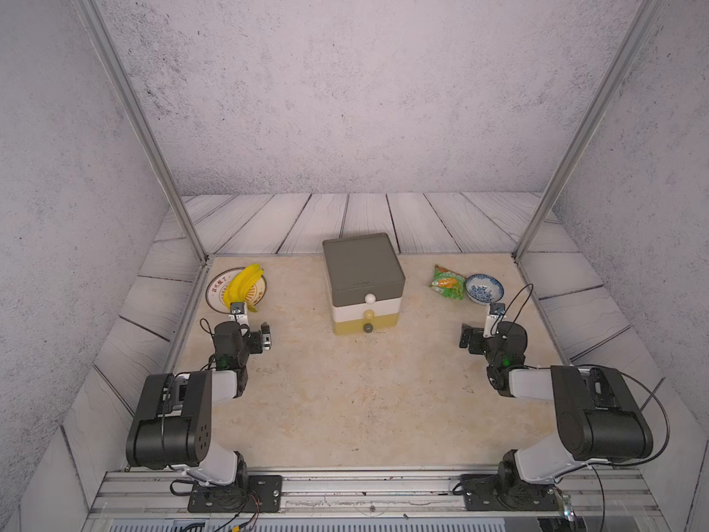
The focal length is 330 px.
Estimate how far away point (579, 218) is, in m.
0.961
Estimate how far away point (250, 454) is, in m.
0.816
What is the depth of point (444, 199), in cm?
109.8
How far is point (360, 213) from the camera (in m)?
1.140
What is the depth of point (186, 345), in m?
1.011
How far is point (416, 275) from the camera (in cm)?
117.7
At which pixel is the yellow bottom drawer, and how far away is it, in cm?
(369, 325), 99.8 cm
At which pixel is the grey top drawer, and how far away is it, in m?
(362, 269), 0.911 m
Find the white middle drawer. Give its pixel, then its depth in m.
(383, 307), 0.945 m
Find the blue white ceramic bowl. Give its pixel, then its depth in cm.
(480, 288), 111.7 cm
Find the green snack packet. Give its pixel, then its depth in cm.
(448, 283), 108.3 cm
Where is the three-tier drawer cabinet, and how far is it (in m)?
(365, 274), 0.896 m
